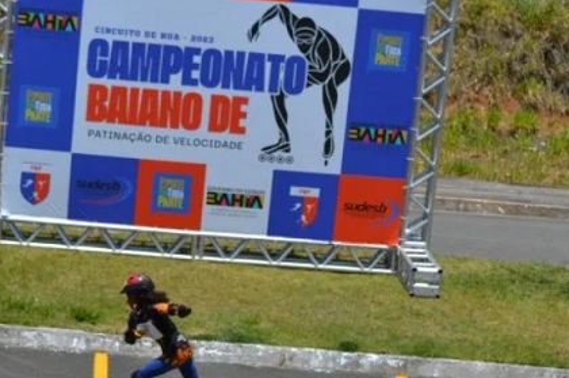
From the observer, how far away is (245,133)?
1742 centimetres

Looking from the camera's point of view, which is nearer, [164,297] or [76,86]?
[164,297]

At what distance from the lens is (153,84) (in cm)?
1728

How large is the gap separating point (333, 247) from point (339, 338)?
3213 mm

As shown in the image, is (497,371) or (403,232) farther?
(403,232)

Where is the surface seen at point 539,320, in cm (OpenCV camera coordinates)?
(236, 121, 1587)

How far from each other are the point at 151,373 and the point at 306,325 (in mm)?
3678

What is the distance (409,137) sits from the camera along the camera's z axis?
17.6m

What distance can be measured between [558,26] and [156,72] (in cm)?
1491

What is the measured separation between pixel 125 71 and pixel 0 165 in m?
1.60

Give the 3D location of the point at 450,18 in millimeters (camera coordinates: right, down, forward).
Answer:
(1679, -1728, 17442)

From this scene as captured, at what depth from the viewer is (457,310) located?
632 inches

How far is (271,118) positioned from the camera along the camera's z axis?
17.4m

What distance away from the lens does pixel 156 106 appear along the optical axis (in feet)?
56.8

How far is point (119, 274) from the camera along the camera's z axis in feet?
54.5

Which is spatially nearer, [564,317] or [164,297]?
[164,297]

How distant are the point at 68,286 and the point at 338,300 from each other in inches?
101

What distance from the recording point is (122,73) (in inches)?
679

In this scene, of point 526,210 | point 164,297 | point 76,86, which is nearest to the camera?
point 164,297

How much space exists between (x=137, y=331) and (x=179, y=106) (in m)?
6.22

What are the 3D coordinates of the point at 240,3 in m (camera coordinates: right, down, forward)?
(-0.44, -1.86, 17.23)

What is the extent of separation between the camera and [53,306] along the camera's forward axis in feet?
48.1

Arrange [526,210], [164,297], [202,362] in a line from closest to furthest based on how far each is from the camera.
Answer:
[164,297]
[202,362]
[526,210]
